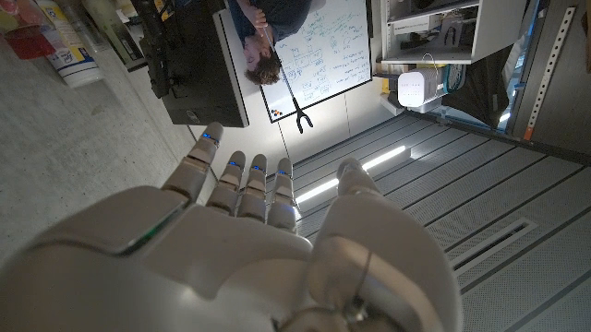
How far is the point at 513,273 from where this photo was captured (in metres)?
1.129

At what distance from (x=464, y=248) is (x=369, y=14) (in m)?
1.956

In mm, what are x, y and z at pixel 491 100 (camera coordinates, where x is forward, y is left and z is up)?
(1764, -1725, 565)

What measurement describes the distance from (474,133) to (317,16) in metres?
1.843

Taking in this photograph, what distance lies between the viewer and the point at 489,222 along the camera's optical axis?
136.6 centimetres

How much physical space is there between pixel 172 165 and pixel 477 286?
6.246 ft

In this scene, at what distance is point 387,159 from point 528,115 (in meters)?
1.028

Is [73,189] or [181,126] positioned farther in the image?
[181,126]

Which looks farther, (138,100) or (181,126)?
(181,126)

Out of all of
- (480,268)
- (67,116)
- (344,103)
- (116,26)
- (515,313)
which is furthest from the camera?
(344,103)

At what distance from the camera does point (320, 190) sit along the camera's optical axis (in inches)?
75.36

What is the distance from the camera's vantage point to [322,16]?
5.913 ft

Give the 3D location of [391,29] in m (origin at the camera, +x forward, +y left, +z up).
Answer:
(2.119, -1.040, 1.360)

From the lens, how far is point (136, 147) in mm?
964

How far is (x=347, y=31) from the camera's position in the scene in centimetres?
192.1

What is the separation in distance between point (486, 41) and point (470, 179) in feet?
3.051

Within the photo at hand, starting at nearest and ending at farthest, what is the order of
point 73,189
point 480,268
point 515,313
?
point 73,189
point 515,313
point 480,268

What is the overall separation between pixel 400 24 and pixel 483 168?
4.744 ft

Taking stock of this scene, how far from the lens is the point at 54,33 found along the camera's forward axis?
0.599 m

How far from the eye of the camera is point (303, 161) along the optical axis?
2.593 meters

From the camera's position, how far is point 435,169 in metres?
1.845

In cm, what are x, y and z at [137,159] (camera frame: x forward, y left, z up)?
(93.1, 70.2, 5.0)
